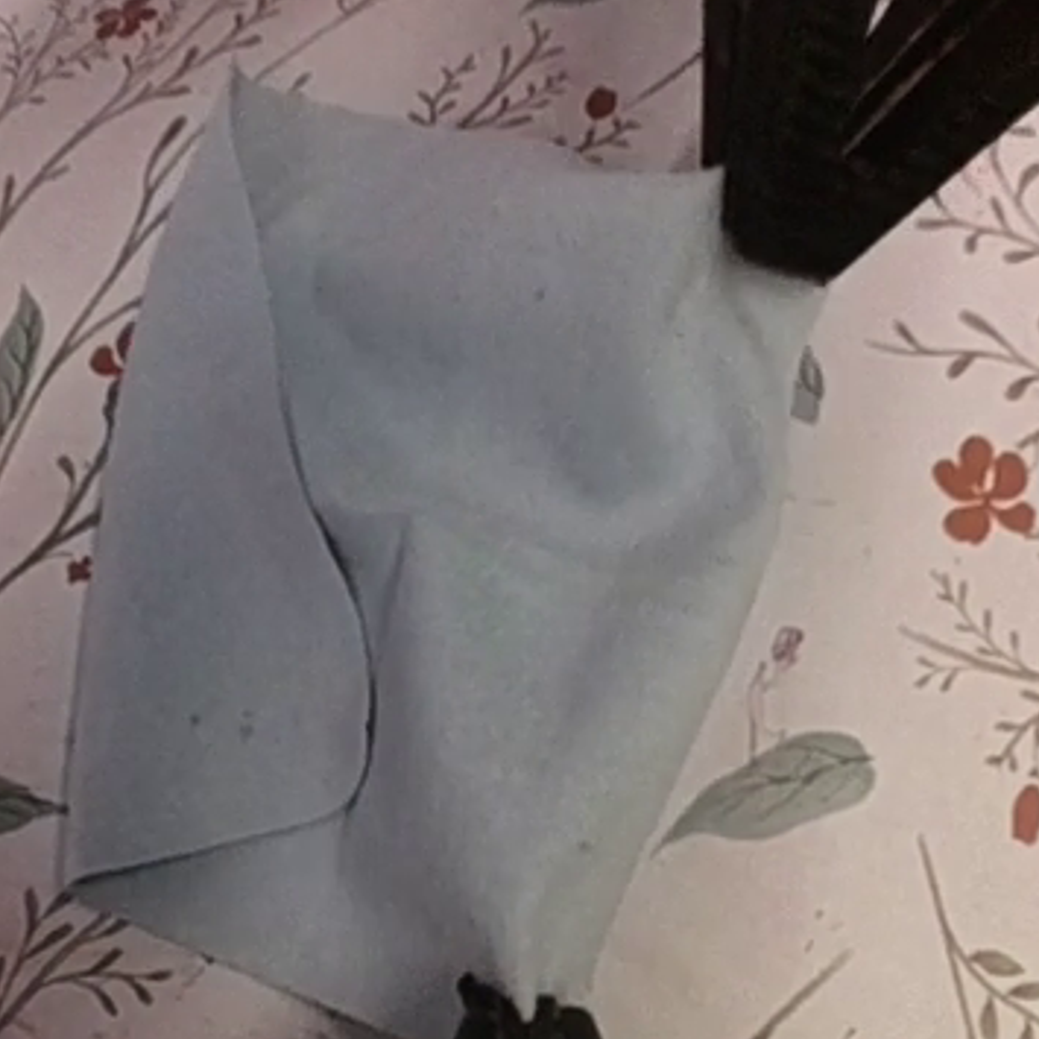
Tell me the width of the cloth at [475, 528] in the real world.
=> 89 mm
What is the depth value of the cloth at [475, 528]?
=> 128 mm
